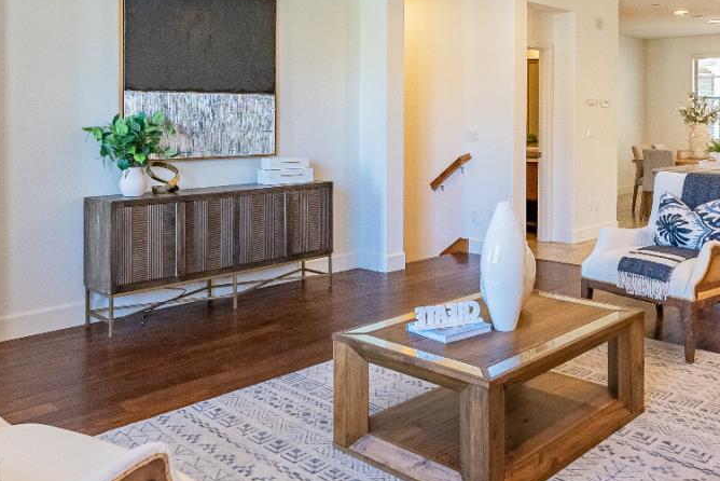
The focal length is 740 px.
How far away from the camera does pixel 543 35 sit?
7.40 meters

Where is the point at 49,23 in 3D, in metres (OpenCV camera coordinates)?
(-1.90, -1.35, 4.54)

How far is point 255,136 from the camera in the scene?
220 inches

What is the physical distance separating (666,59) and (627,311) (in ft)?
34.4

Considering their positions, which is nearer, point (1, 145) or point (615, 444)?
point (615, 444)

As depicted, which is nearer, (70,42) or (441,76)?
(70,42)

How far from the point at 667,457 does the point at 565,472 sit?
412 mm

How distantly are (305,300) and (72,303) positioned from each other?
151cm

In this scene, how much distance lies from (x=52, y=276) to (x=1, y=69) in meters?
1.29

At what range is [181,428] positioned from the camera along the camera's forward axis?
322 cm

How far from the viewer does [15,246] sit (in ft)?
15.2

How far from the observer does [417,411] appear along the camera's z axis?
3.08 m

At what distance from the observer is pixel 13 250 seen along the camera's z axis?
4.62 m

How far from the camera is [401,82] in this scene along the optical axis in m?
6.12

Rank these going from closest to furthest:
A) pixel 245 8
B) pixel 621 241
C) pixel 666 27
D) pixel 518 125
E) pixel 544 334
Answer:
pixel 544 334 < pixel 621 241 < pixel 245 8 < pixel 518 125 < pixel 666 27

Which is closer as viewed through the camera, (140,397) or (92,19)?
(140,397)

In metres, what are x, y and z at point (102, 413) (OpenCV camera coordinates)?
(-1.11, 0.73, 3.44)

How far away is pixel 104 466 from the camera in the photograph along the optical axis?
152 centimetres

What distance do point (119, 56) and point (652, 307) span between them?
3.90 metres

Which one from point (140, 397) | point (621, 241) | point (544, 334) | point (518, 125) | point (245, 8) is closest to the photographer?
point (544, 334)

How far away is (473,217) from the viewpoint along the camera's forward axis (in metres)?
7.11

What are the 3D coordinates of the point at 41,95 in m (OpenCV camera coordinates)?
(-1.94, -0.91, 4.59)

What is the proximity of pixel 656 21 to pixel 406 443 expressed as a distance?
935 centimetres
